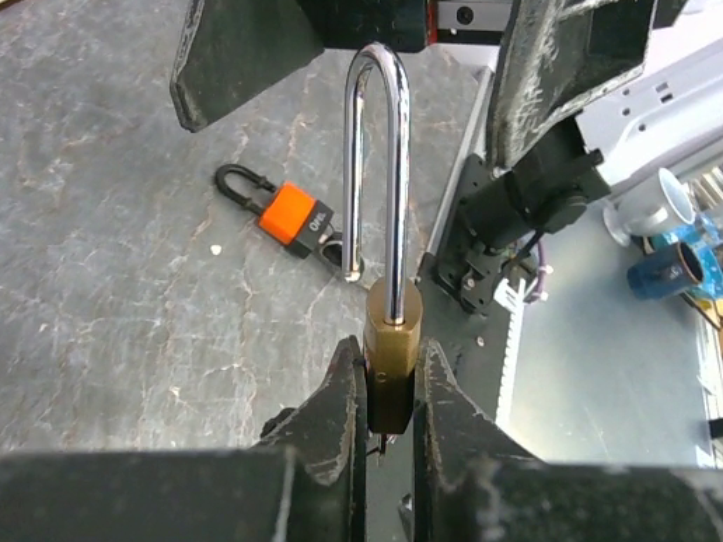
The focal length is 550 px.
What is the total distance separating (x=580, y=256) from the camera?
2.223 ft

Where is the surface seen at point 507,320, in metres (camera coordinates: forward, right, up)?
(0.527, 0.143, -0.048)

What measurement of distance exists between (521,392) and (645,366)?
27.1 centimetres

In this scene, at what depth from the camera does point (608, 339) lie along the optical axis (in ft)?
2.08

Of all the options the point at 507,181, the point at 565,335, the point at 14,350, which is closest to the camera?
the point at 14,350

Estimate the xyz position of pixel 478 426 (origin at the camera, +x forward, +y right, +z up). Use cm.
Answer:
(8.5, 1.8, -2.4)

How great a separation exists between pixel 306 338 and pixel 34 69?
0.23 meters

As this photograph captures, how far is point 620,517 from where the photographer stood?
30 mm

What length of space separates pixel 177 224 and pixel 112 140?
65 millimetres

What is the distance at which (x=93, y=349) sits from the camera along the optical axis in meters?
0.30

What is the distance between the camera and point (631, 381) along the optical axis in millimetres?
626

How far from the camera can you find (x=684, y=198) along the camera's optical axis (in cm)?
72.6

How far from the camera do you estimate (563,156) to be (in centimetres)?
44.1

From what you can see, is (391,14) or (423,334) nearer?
(391,14)

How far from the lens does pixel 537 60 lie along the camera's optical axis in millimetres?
107

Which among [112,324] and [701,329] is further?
[701,329]

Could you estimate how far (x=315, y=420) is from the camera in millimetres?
89

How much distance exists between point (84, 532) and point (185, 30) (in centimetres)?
13.8

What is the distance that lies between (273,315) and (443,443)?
0.30 meters

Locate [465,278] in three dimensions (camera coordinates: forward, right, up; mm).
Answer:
(495, 95, -7)

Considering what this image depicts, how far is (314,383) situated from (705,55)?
373mm

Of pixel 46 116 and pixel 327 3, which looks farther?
pixel 46 116

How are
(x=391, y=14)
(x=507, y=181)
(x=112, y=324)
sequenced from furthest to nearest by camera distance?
(x=507, y=181), (x=112, y=324), (x=391, y=14)
